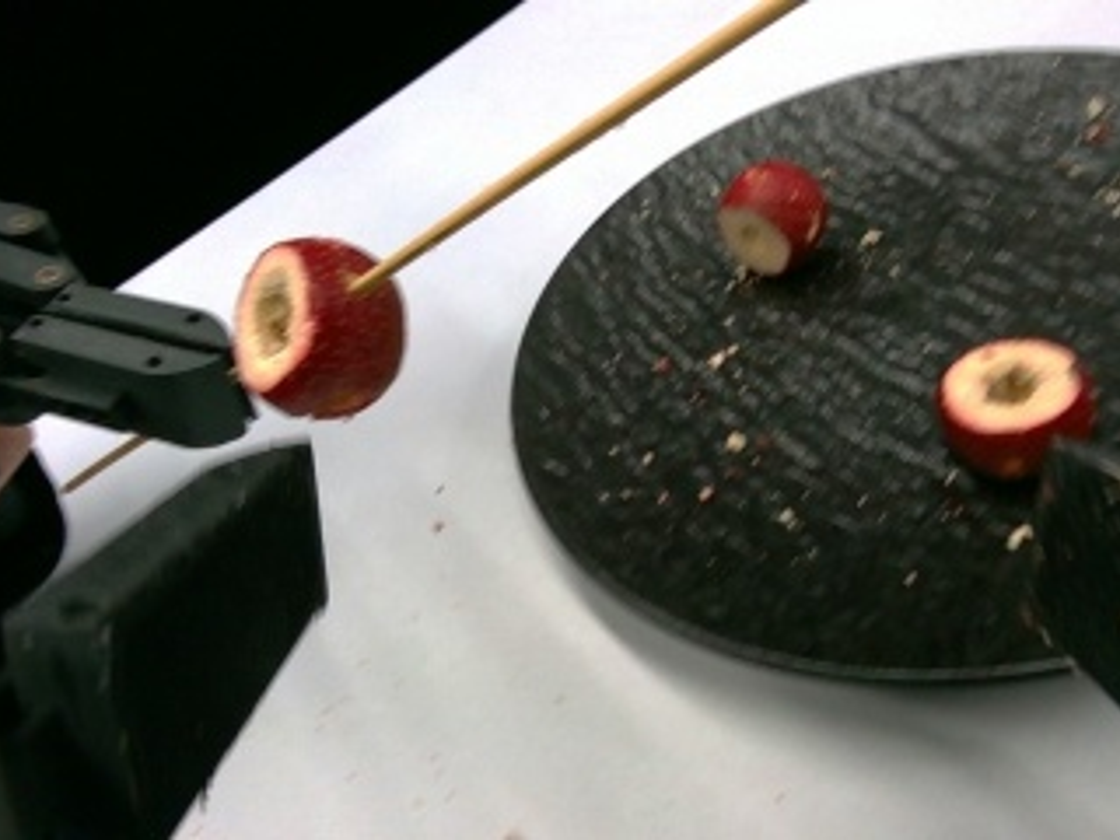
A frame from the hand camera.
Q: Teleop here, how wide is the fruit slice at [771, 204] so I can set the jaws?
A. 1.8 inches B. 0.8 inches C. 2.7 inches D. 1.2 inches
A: D
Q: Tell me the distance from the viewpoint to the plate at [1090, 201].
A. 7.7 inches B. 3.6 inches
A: A
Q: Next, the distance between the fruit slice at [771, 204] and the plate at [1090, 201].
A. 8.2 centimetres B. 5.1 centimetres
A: A
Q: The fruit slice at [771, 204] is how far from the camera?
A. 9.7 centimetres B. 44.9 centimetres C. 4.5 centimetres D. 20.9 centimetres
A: D
